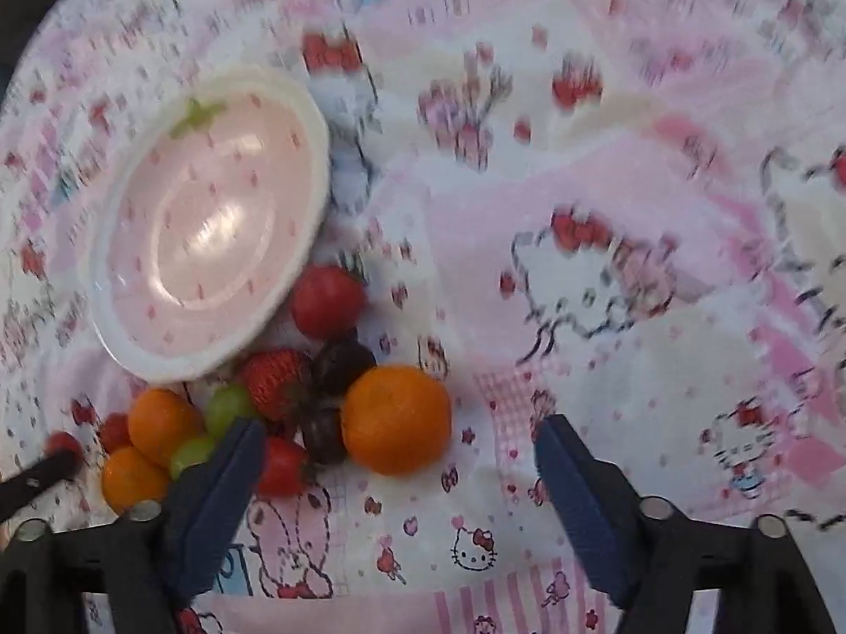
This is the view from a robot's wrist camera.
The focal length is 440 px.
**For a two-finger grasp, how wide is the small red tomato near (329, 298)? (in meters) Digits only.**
0.032

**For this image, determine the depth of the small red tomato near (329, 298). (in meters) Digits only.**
0.184

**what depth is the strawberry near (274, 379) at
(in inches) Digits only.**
7.2

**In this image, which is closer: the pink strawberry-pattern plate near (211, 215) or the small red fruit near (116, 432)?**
small red fruit

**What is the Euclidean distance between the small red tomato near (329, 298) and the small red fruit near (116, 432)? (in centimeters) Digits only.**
16.3

